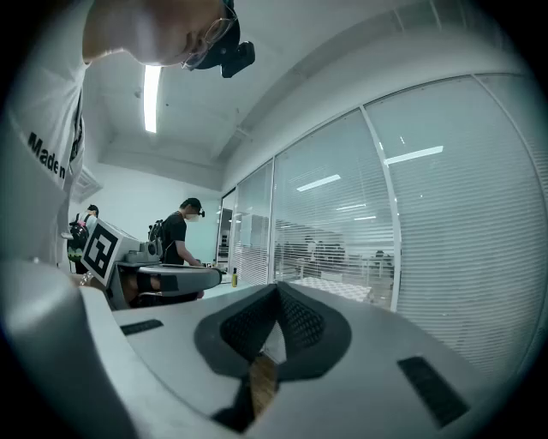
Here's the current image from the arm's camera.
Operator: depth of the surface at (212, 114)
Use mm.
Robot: Roughly 1771 mm.
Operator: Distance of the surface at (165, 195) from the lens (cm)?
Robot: It's 227.9 cm away.
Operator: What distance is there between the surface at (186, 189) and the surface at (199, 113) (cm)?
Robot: Somewhere around 162.7 cm.
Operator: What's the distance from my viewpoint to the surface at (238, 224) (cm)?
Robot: About 194.6 cm from the camera.
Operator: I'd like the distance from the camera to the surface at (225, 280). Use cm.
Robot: Its depth is about 136.7 cm.
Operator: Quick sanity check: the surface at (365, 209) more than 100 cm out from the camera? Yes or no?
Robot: No.
